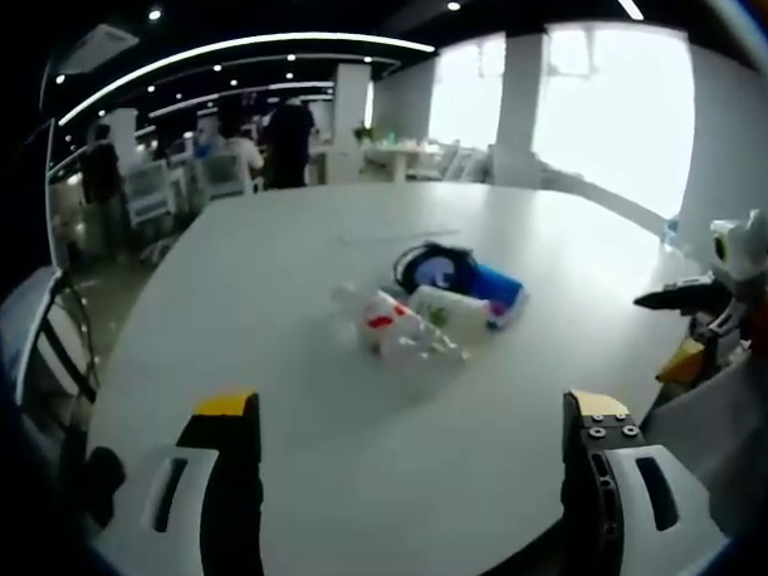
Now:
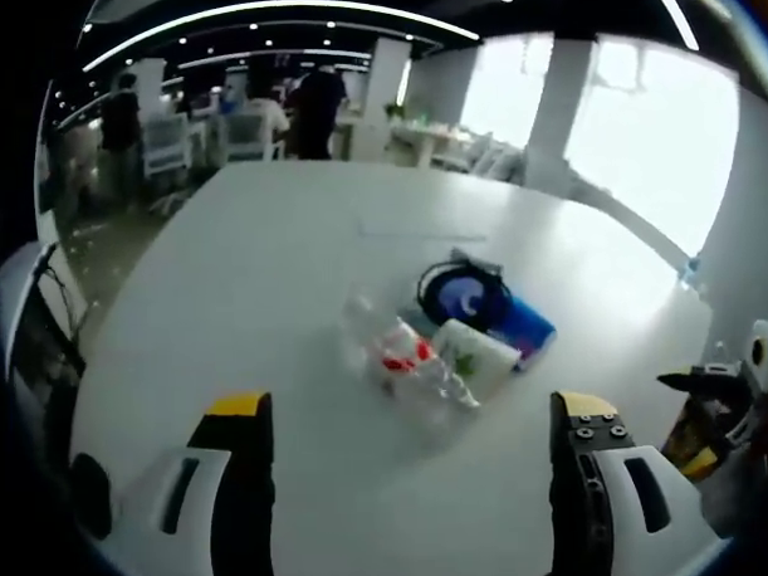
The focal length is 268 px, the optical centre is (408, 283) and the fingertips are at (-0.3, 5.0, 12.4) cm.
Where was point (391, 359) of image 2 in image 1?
[372, 319]
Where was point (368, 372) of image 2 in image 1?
[359, 343]
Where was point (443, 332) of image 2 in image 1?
[416, 295]
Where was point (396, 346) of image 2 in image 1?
[375, 310]
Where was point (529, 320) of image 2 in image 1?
[497, 281]
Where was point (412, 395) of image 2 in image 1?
[398, 355]
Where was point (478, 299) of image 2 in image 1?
[451, 275]
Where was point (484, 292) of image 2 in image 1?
[455, 267]
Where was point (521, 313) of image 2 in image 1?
[488, 278]
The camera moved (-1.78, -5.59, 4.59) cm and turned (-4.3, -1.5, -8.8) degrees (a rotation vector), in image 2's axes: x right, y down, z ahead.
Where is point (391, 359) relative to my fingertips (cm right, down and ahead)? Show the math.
Same point in image 1: (372, 319)
Lens distortion: small
With the camera's turn undone = (372, 319) rotated by (4.3, 1.5, 8.8) degrees = (376, 293)
Shift in y = 293 - 359 = -66 px
Pixels from centre = 293 - 283 = 10 px
Depth = (focal length * move down - pixels from centre * move ahead) / shift = (268 * (-5.59) - 10 * 4.59) / (-66) = (-1498.12 - 45.9) / (-66) = -1544.02 / (-66) = 23.4 cm
Right of the camera = (x - centre x) * depth / focal length = (391 - 408) * 23.4 / 268 = -1.5 cm
Down from the camera = (y - centre y) * depth / focal length = (359 - 283) * 23.4 / 268 = 6.6 cm
From the fingertips = (right, down, depth) - fingertips = (-1.5, 6.6, 23.4) - (-0.3, 5.0, 12.4) = (-1.2, 1.6, 11.0) cm
Between the fingers? no
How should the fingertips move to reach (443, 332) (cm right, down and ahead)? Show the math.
Same point in image 1: (416, 295)
Lens distortion: small
With the camera's turn undone = (416, 295) rotated by (4.3, 1.5, 8.8) degrees = (423, 277)
Shift in y = 277 - 332 = -55 px
Pixels from centre = 277 - 283 = -6 px
Depth = (focal length * move down - pixels from centre * move ahead) / shift = (268 * (-5.59) - (-6) * 4.59) / (-55) = (-1498.12 - (-27.54)) / (-55) = -1470.58 / (-55) = 26.7 cm
Right of the camera ~ 3.6 cm
Down from the camera ~ 5.0 cm
From the fingertips = (right, down, depth) - fingertips = (3.6, 5.0, 26.7) - (-0.3, 5.0, 12.4) = (3.9, 0.0, 14.3) cm
Between the fingers? no
